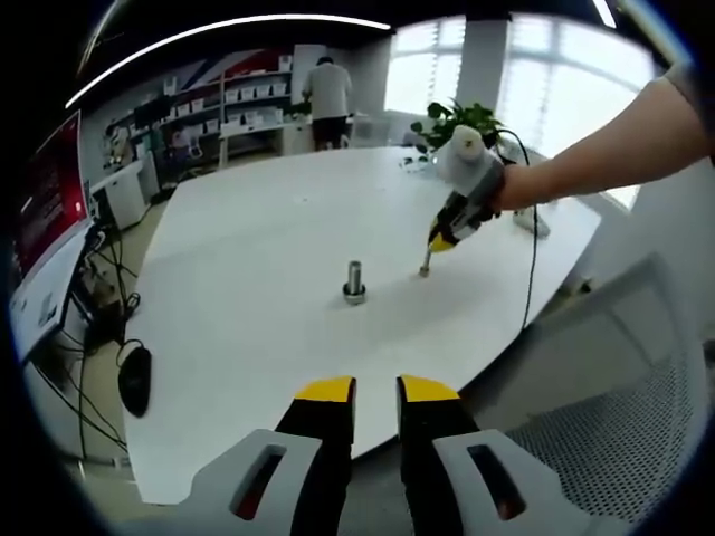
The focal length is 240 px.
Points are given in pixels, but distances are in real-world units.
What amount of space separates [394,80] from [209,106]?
3.565m

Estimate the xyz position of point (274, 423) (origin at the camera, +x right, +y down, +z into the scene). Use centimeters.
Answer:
(-11.1, 16.8, 20.8)

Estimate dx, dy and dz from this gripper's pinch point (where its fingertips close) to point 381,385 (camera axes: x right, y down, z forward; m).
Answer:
(0.012, 0.085, 0.137)

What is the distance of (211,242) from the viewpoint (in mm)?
441

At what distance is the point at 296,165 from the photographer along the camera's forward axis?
0.888 meters

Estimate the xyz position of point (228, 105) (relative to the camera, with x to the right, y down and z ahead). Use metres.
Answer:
(-2.860, -3.296, 3.125)

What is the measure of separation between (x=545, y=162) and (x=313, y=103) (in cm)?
277.5

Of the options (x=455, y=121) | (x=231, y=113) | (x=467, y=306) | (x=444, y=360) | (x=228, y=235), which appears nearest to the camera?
(x=444, y=360)

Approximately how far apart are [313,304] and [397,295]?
0.433 feet

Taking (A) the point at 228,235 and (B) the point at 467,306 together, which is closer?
(B) the point at 467,306

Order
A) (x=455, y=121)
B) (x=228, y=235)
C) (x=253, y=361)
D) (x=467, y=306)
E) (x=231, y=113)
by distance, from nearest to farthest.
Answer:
(x=253, y=361)
(x=467, y=306)
(x=228, y=235)
(x=455, y=121)
(x=231, y=113)

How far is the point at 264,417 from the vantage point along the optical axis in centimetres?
21.2

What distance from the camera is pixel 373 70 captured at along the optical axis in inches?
122.53

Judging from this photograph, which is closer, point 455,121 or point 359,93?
point 455,121

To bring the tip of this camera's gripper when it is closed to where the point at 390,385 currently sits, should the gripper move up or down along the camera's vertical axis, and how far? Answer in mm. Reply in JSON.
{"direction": "down", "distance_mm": 85}

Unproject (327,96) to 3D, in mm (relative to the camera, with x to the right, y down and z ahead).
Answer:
(-503, -1940, 2047)

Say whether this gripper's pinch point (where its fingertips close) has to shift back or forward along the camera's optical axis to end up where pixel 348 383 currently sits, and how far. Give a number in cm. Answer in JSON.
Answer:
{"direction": "back", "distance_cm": 2.7}

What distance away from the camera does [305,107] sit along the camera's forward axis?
8.202 ft

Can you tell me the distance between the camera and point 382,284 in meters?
0.393

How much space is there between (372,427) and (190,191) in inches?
38.63

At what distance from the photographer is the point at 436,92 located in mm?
2536

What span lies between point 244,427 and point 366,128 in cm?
268.9

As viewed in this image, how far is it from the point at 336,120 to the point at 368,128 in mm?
391

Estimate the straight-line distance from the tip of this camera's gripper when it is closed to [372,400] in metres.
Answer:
0.156

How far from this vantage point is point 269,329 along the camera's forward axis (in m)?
0.303

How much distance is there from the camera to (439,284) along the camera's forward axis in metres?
0.405
